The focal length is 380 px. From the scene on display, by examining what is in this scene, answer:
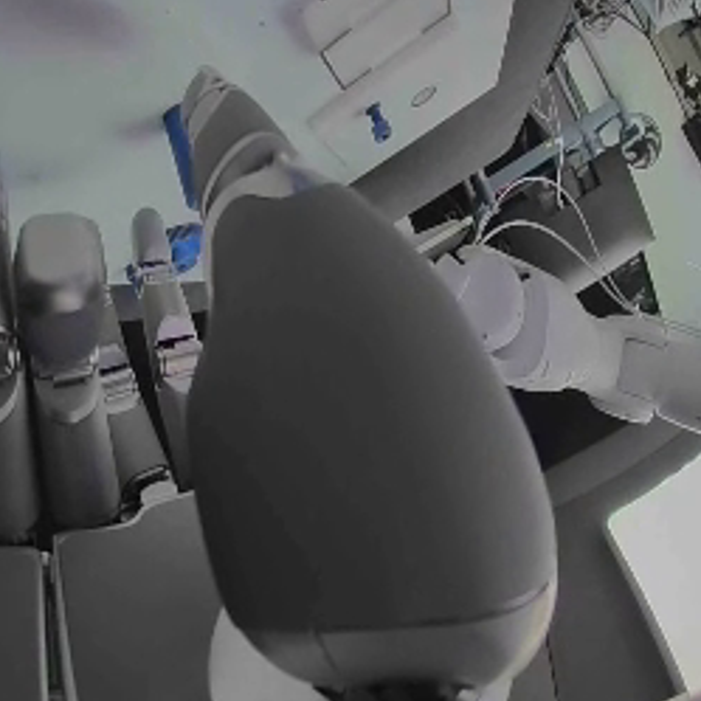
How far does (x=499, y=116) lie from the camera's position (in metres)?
0.459

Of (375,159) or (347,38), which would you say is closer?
(347,38)

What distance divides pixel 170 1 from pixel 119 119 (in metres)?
0.050

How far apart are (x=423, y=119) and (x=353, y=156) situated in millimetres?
73

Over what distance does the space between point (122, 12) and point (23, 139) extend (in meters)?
0.057

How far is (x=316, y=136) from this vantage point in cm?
24.3

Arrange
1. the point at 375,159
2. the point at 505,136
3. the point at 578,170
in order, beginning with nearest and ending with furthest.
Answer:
1. the point at 375,159
2. the point at 505,136
3. the point at 578,170

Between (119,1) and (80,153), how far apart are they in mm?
65

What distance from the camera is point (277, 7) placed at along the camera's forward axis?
0.128m

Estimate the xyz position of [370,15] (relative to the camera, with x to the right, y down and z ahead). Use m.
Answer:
(0.015, -0.113, 0.138)

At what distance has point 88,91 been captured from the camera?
100 millimetres

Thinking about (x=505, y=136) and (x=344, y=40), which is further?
(x=505, y=136)

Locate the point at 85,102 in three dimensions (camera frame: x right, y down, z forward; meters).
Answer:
(-0.096, -0.073, 0.103)

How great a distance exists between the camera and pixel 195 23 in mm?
111

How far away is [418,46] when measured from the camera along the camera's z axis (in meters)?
0.201

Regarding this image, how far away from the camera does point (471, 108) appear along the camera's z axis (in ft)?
1.220

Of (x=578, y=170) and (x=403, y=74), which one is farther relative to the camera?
(x=578, y=170)

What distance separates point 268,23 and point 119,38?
0.067 metres

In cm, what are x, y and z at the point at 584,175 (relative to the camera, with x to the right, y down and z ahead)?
(104.3, -53.7, 145.3)

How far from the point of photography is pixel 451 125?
0.390m

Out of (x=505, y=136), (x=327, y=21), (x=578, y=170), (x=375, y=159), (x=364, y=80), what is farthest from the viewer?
(x=578, y=170)

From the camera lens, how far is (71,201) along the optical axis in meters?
0.146

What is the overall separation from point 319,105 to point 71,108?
0.153m
